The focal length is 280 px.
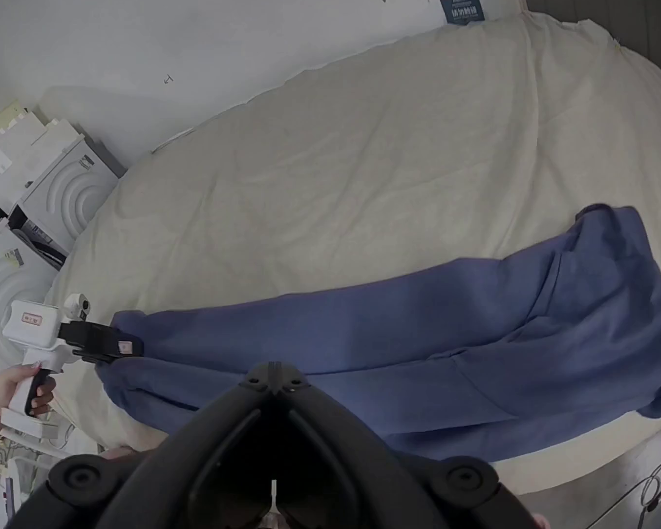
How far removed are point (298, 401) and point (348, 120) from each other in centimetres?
51.0

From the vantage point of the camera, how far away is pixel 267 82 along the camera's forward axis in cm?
97.2

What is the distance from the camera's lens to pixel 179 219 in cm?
50.6

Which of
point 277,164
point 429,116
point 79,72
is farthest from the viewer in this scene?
point 79,72

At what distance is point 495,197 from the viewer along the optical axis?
0.276m

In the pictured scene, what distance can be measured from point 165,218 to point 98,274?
25.4 cm

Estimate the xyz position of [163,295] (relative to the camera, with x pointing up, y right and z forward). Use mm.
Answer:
(-54, -260, 383)

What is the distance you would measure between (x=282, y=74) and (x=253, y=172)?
2.478 ft

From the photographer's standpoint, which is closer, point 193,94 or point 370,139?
point 370,139

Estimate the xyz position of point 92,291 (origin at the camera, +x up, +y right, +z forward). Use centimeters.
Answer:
(-7.8, -56.5, 49.7)

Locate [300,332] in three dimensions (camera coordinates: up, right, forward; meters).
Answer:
(-0.065, -0.027, 0.258)

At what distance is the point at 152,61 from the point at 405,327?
137.8 centimetres

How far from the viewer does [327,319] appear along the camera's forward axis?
256mm

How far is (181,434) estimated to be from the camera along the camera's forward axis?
0.185 ft

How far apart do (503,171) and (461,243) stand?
12.1 centimetres

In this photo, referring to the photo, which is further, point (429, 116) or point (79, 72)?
point (79, 72)

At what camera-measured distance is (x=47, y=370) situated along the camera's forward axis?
0.218m

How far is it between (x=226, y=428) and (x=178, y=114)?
141.4 cm

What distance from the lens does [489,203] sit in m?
0.275

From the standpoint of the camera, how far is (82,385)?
34.2 cm

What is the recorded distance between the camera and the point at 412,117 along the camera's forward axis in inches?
16.23

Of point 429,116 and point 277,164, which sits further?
point 277,164

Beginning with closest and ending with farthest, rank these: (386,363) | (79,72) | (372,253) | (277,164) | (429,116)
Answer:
1. (386,363)
2. (372,253)
3. (429,116)
4. (277,164)
5. (79,72)
